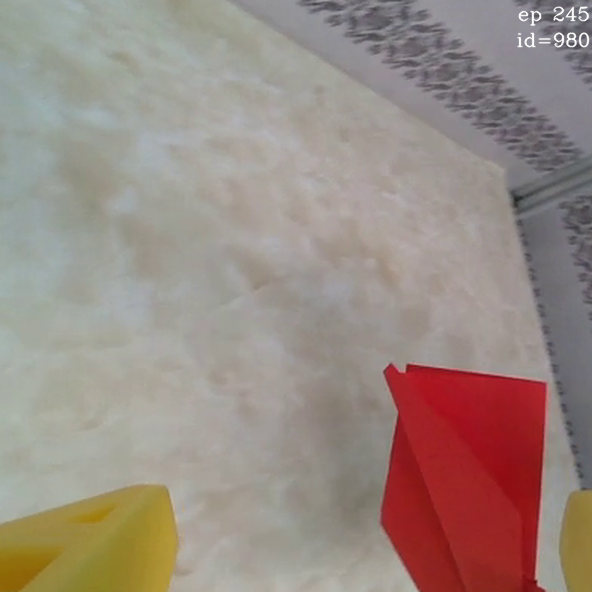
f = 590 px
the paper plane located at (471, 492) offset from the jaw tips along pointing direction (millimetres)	139
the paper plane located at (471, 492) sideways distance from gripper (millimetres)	right: 48
